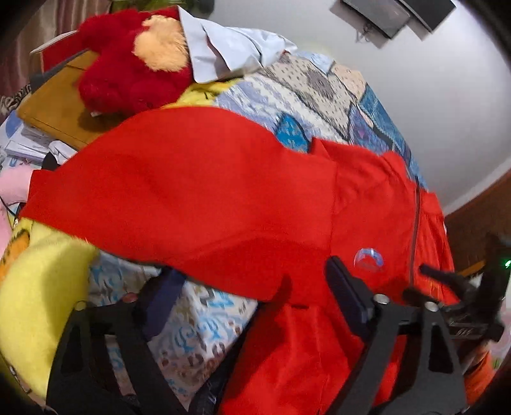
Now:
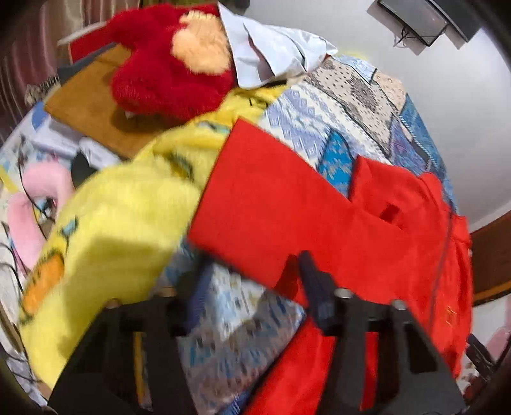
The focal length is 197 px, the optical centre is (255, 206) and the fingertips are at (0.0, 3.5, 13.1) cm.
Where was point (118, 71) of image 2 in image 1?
[84, 74]
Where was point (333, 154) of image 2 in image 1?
[286, 135]
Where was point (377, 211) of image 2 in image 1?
[338, 188]
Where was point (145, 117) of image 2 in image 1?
[109, 115]
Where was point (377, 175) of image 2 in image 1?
[335, 154]
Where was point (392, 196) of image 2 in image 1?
[352, 173]
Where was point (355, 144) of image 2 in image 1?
[310, 128]
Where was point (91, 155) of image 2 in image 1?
[60, 155]
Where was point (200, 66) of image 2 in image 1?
[159, 64]
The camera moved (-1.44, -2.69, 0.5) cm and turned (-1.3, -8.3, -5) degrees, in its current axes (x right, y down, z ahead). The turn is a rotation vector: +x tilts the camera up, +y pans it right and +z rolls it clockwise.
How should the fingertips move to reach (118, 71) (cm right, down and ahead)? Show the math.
Same point in image 1: (84, 74)
Lens distortion: too large to triangulate
Depth: about 14.6 cm
Right of the camera: about -16.1 cm
Down from the camera: about -15.7 cm
From the fingertips = (right, down, depth) - fingertips = (-16.1, -15.7, 14.6) - (0.0, 3.5, 13.1) = (-16.1, -19.2, 1.5) cm
Is that point where the fingertips would close? no
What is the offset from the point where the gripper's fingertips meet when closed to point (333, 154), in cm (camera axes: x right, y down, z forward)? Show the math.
Same point in image 1: (286, 135)
Lens distortion: small
Corrected for the turn = (286, 135) rotated by (1.3, 8.3, 5) degrees = (323, 132)
Parallax in y = 132 - 154 = -22 px
Pixels from centre = 132 - 206 = -74 px
Depth = (focal length * move down - pixels from centre * move ahead) / parallax = (197 * (-2.69) - (-74) * 0.5) / (-22) = (-529.93 - (-37)) / (-22) = -492.93 / (-22) = 22.4 cm
Right of the camera: about 9.7 cm
Down from the camera: about -6.5 cm
From the fingertips = (right, down, depth) - fingertips = (9.7, -6.5, 22.4) - (0.0, 3.5, 13.1) = (9.7, -10.0, 9.3) cm
Is that point where the fingertips would close? no
